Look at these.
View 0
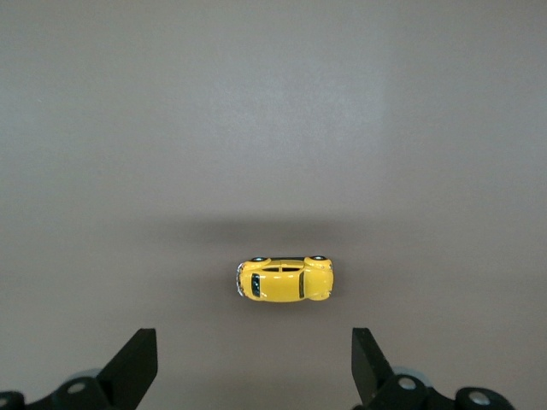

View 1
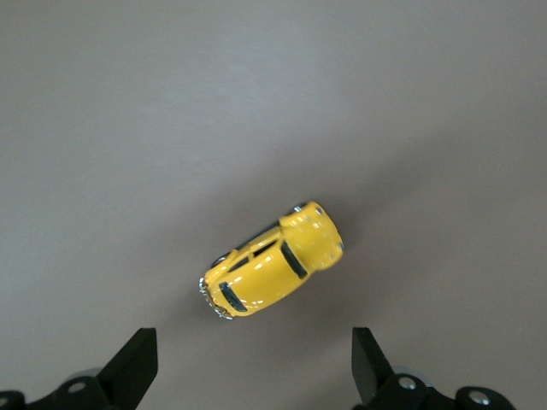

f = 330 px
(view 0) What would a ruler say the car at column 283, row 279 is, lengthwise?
Based on the photo, the length of the car at column 283, row 279 is estimated at 110 millimetres.
